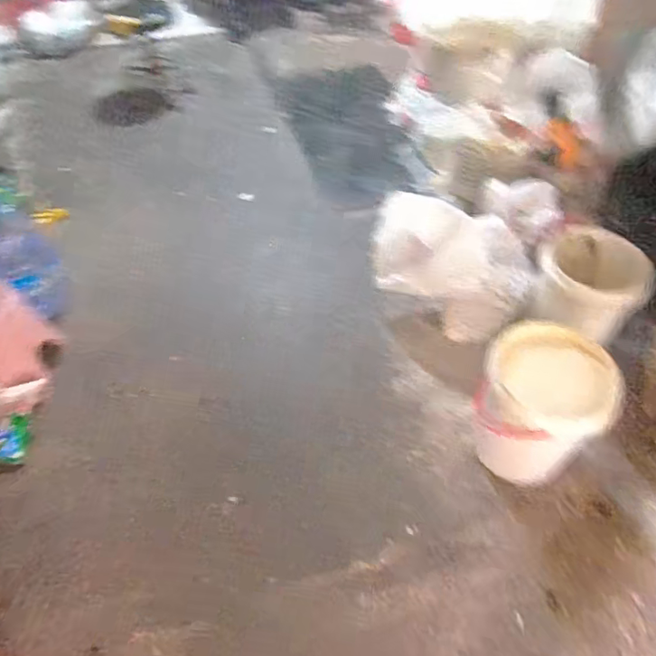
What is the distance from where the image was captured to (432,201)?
5.840 feet

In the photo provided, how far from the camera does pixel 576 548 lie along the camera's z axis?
53.79 inches

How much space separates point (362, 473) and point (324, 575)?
0.300 meters

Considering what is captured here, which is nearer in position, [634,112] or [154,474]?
[154,474]

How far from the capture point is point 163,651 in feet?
4.164

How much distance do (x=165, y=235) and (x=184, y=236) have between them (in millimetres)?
100

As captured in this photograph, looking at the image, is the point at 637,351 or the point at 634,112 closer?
the point at 637,351

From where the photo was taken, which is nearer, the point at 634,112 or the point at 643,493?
the point at 643,493

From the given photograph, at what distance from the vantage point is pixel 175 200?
2796mm

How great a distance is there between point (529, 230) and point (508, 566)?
1.041 metres

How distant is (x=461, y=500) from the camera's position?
1.438 metres

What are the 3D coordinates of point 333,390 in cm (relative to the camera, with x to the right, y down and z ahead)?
(2.0, 21.2, 180.3)

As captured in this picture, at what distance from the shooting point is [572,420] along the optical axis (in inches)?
55.05

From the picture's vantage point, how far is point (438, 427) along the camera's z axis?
1.578 meters

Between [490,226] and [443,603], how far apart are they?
1068 mm

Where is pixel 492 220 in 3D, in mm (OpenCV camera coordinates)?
(506, -333, 1651)

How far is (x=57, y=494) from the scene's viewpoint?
1485 millimetres

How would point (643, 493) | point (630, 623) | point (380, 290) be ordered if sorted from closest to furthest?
1. point (630, 623)
2. point (643, 493)
3. point (380, 290)

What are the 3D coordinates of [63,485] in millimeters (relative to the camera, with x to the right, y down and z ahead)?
(-742, 443, 1501)

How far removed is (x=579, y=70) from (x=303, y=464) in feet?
5.289

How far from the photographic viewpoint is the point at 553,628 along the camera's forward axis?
1231 millimetres

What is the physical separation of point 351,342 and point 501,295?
21.02 inches

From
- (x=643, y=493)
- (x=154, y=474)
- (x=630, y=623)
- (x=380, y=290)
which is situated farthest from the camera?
(x=380, y=290)
